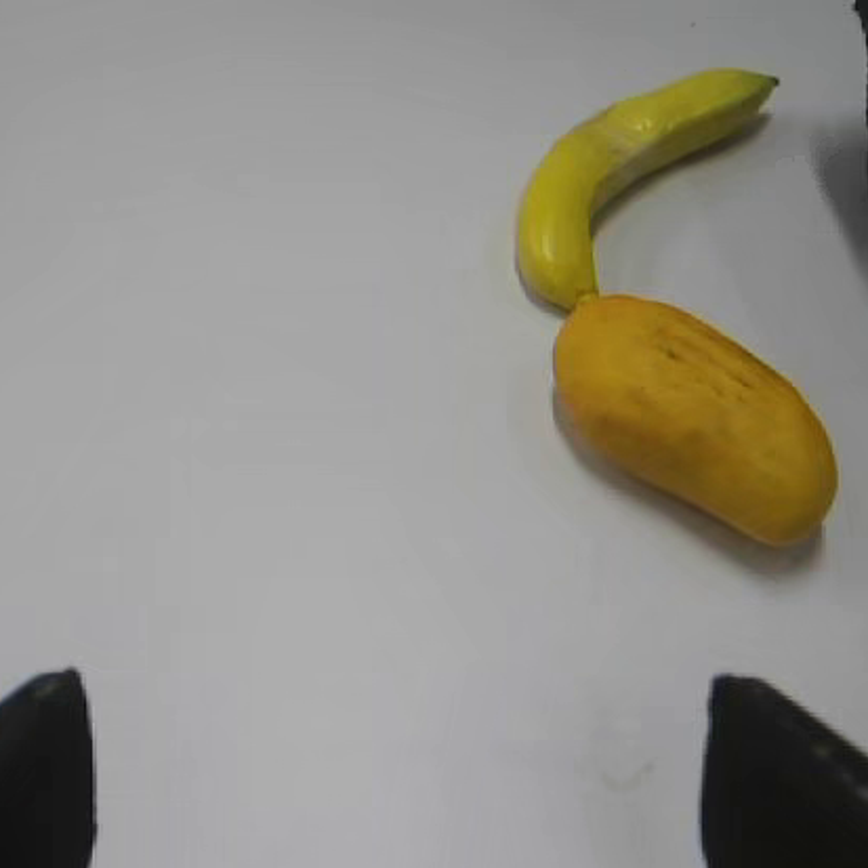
**Question:** Where along the depth axis is the mango, counting from the camera (centimeters)?
**Answer:** ~35.3 centimeters.

